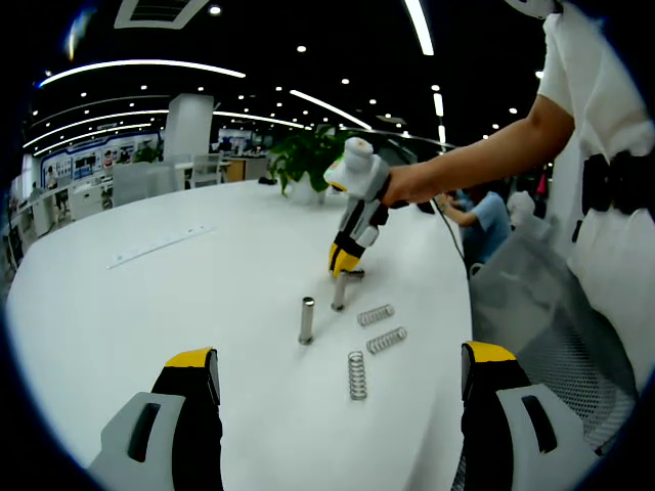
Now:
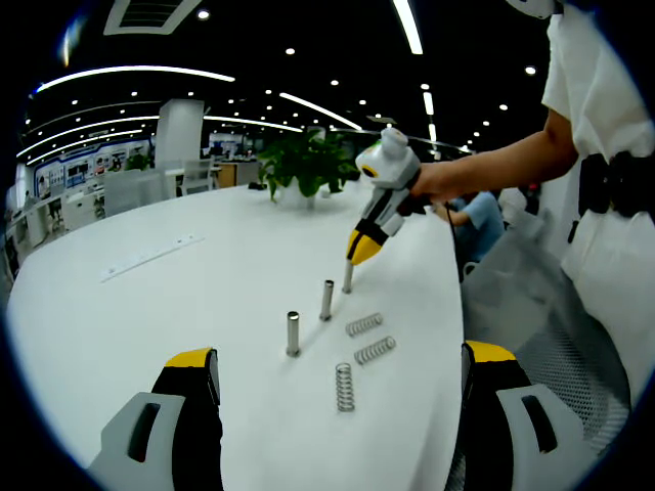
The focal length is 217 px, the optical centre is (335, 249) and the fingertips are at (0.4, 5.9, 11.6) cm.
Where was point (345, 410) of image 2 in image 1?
[358, 398]
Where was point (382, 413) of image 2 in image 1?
[393, 402]
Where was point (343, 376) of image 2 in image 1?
[355, 365]
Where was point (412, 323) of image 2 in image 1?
[421, 316]
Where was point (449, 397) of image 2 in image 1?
[452, 390]
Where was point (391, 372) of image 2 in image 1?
[401, 363]
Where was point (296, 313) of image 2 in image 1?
[311, 299]
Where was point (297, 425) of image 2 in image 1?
[308, 413]
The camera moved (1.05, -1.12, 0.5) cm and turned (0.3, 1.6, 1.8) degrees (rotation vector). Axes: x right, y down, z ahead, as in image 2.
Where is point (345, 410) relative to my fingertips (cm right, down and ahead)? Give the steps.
Same point in image 1: (358, 398)
Lens distortion: too large to triangulate
Depth: about 16.2 cm
Right of the camera: about 1.0 cm
Down from the camera: about 15.0 cm
Offset = (right, down, depth) - fingertips = (1.0, 15.0, 16.2) - (0.4, 5.9, 11.6) = (0.6, 9.1, 4.6) cm
Would closing now pinch that exact spot? no
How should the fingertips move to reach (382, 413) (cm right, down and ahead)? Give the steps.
Same point in image 1: (393, 402)
Lens distortion: too large to triangulate
Depth: about 16.0 cm
Right of the camera: about 4.4 cm
Down from the camera: about 15.6 cm
Offset = (right, down, depth) - fingertips = (4.4, 15.6, 16.0) - (0.4, 5.9, 11.6) = (4.0, 9.7, 4.4) cm
Would closing now pinch that exact spot? no
